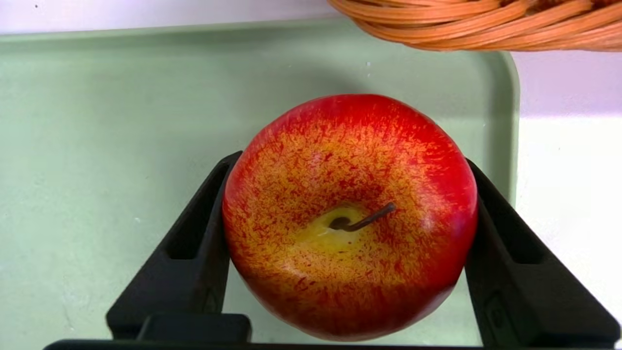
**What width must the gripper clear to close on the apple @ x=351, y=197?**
about 6.6 centimeters

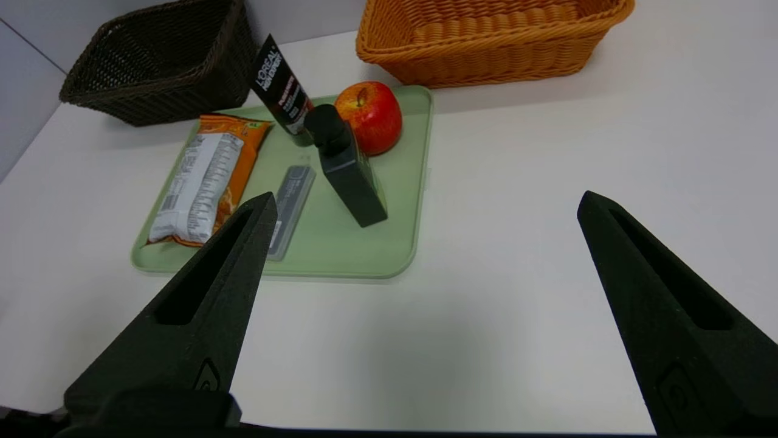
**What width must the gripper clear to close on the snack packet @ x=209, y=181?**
about 8.1 centimeters

